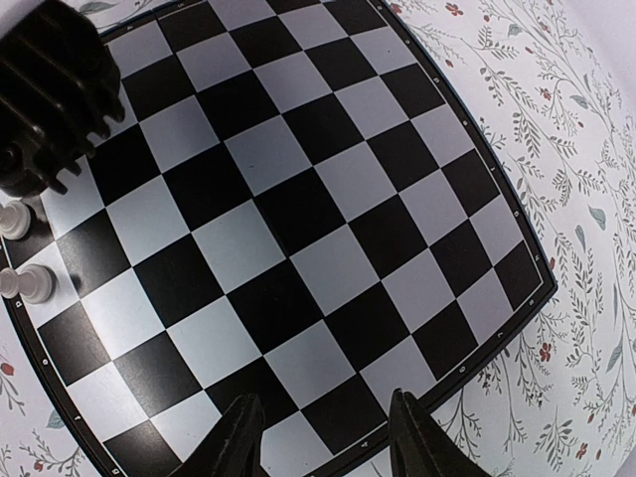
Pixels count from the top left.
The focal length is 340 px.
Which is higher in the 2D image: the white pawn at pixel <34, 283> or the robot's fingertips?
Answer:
the white pawn at pixel <34, 283>
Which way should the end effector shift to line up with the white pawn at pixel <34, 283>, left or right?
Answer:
left
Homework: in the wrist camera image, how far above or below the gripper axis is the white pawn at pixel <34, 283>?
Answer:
up: 0.8 in
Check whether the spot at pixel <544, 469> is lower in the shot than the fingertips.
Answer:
yes
